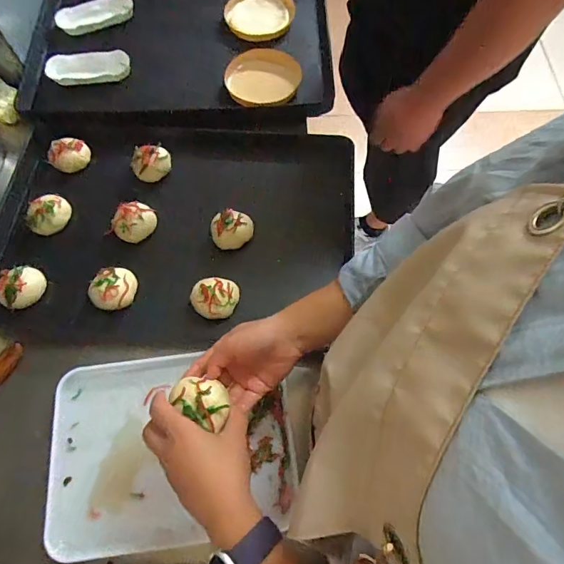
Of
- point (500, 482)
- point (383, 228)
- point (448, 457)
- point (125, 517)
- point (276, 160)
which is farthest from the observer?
point (383, 228)

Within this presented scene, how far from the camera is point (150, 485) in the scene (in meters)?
0.587

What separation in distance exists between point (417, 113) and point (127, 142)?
52.0 cm

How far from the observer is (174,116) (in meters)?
0.759

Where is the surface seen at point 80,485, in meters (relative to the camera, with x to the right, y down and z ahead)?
(-0.269, 0.271, 0.588)

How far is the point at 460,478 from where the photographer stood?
7.87 inches

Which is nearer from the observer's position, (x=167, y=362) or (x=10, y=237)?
(x=167, y=362)

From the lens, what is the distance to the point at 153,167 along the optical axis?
29.48 inches

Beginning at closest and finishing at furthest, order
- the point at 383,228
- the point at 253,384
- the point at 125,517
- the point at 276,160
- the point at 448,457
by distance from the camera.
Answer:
the point at 448,457 < the point at 253,384 < the point at 125,517 < the point at 276,160 < the point at 383,228

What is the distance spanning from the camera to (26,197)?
739 mm

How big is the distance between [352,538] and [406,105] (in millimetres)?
675

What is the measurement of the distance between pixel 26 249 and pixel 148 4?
23.24 inches

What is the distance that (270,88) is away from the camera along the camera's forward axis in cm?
83.3

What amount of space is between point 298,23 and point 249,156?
353mm

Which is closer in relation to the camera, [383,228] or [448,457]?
[448,457]

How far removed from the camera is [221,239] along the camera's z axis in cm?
69.0

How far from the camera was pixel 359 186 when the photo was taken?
135.8 centimetres

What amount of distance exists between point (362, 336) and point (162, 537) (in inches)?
16.45

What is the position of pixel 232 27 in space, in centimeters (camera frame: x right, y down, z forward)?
(-10.7, -54.6, 90.2)

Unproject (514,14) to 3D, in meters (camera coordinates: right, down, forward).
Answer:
(0.298, -0.344, 0.544)

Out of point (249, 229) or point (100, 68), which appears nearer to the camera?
point (249, 229)

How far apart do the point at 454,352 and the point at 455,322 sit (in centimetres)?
1.6

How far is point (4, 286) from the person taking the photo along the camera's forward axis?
645 mm
